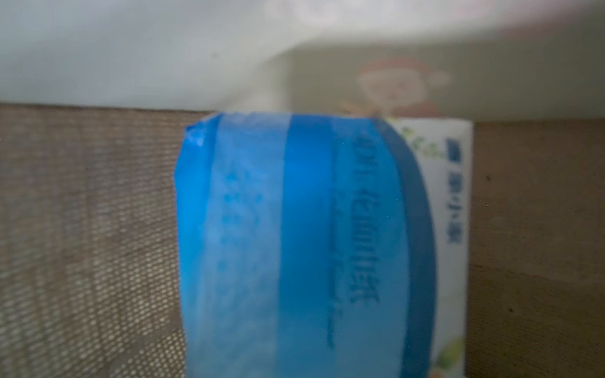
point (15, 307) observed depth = 7.1 centimeters
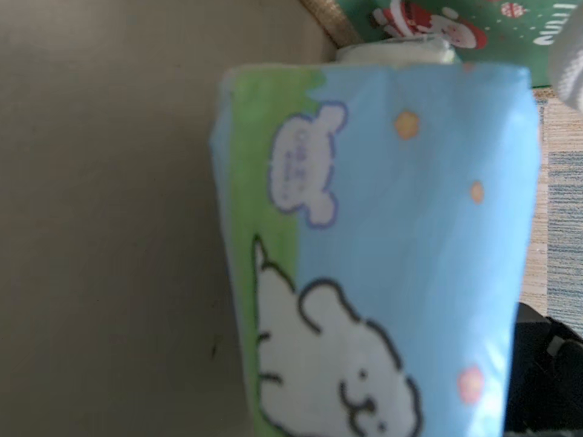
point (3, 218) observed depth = 8.5 centimeters
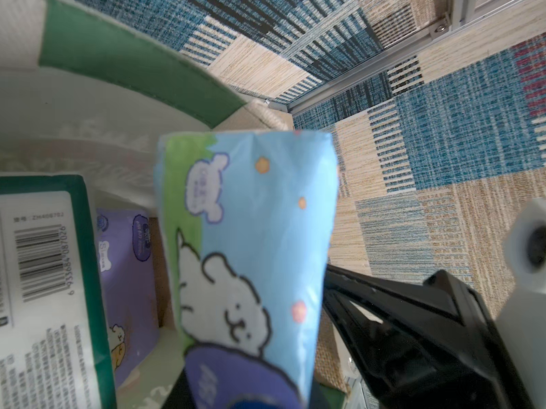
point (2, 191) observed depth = 8.7 centimeters
